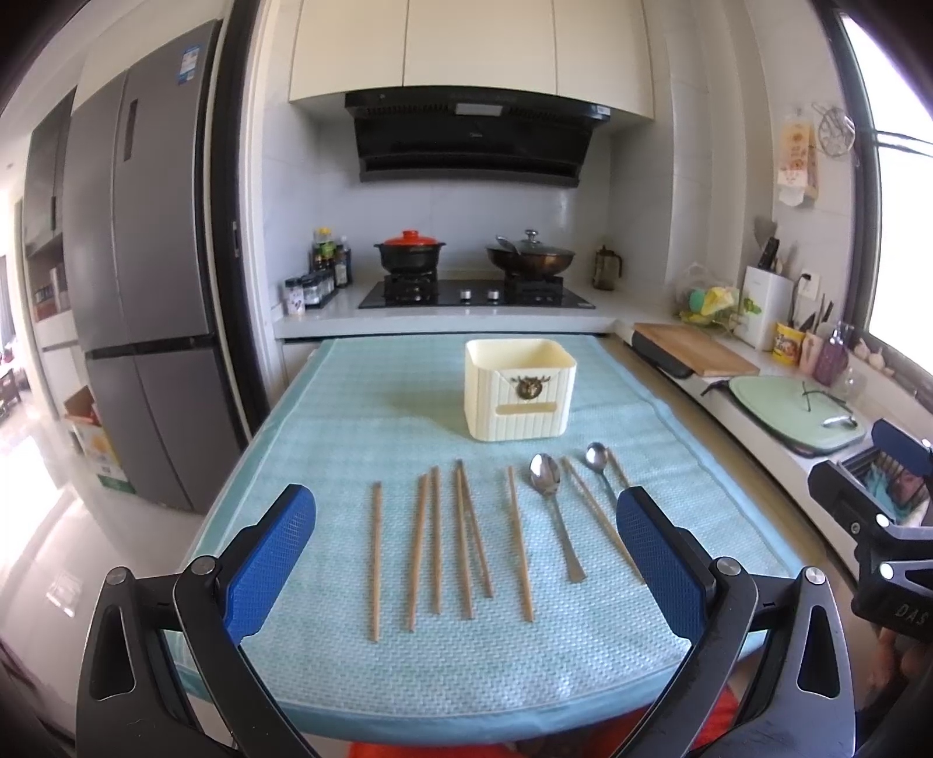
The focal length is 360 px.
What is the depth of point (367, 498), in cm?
43.8
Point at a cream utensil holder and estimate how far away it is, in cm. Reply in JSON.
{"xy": [516, 382], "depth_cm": 50.8}
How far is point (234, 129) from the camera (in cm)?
59.9
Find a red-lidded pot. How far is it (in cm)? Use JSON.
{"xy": [409, 253], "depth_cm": 110.1}
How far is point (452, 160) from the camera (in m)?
1.16
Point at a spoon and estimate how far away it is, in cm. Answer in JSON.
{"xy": [546, 474], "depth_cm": 45.7}
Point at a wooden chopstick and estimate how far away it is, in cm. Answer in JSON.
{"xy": [467, 498], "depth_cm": 44.4}
